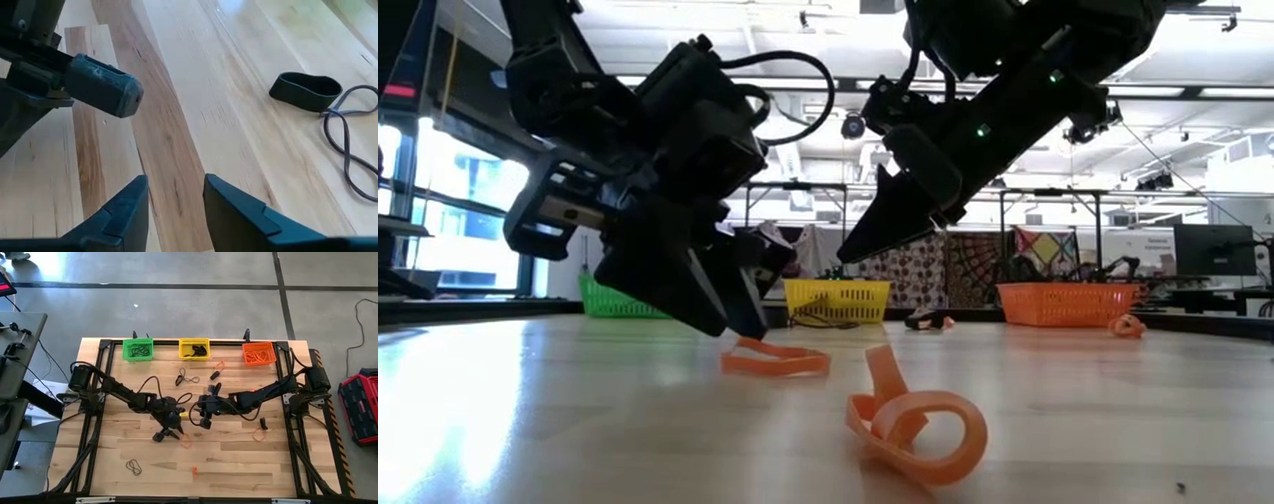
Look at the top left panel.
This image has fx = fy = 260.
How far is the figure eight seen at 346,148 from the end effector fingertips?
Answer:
17.1 cm
